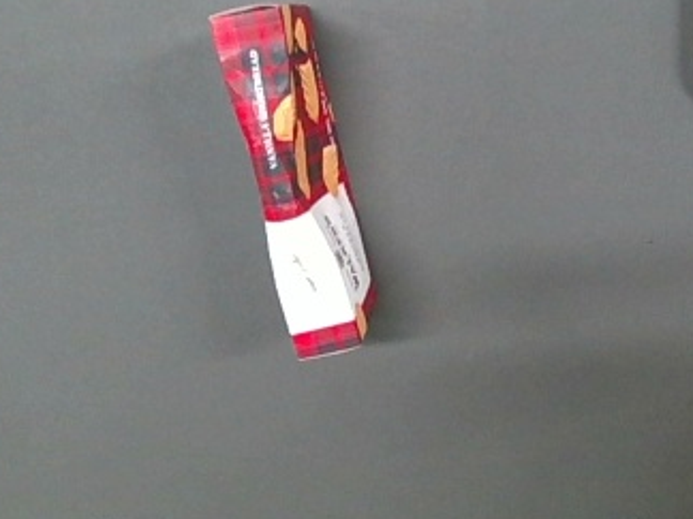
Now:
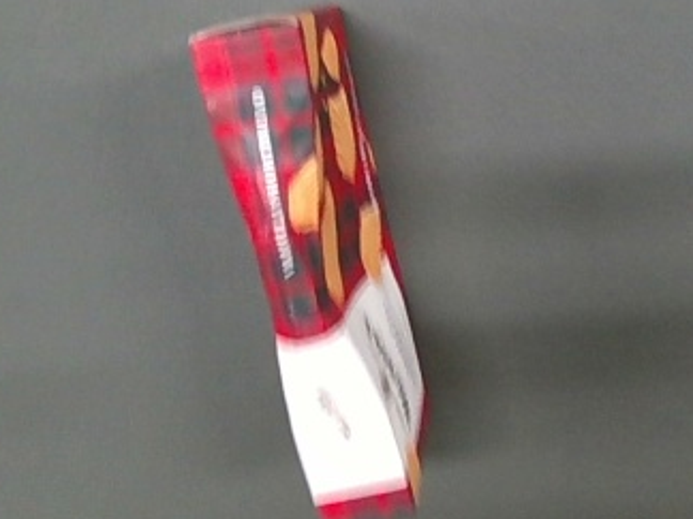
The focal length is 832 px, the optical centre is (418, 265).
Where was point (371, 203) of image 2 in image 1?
[330, 142]
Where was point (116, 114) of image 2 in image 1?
[149, 82]
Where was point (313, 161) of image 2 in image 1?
[290, 99]
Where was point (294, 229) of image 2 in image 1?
[277, 139]
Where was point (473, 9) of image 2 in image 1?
[399, 7]
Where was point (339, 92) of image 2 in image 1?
[307, 61]
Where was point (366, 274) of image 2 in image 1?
[327, 188]
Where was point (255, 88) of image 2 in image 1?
[251, 49]
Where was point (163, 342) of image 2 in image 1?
[180, 251]
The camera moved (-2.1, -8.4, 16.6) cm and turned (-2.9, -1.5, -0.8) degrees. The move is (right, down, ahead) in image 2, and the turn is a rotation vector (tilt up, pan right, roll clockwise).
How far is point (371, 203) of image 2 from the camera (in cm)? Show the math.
Same point in image 1: (330, 142)
Lens distortion: small
With the camera's turn undone = (330, 142) rotated by (2.9, 1.5, 0.8) degrees = (353, 98)
Parallax in y = 98 − 203 = -105 px
Pixels from centre = 98 − 265 = -167 px
Depth = (focal length × move down − pixels from centre × move ahead) / parallax = (832 × (-8.4) − (-167) × 16.6) / (-105) = (-6988.8 − (-2772.2)) / (-105) = -4216.6 / (-105) = 40.2 cm
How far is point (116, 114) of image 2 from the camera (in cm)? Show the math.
Same point in image 1: (149, 82)
Lens distortion: small
With the camera's turn undone = (149, 82) rotated by (2.9, 1.5, 0.8) degrees = (173, 35)
Parallax in y = 35 − 114 = -79 px
Pixels from centre = 35 − 265 = -230 px
Depth = (focal length × move down − pixels from centre × move ahead) / parallax = (832 × (-8.4) − (-230) × 16.6) / (-79) = (-6988.8 − (-3818)) / (-79) = -3170.8 / (-79) = 40.1 cm
